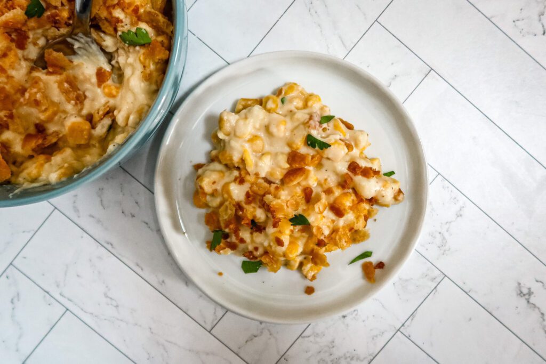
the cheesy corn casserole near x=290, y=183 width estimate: 15.4cm
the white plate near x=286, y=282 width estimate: 21.4cm
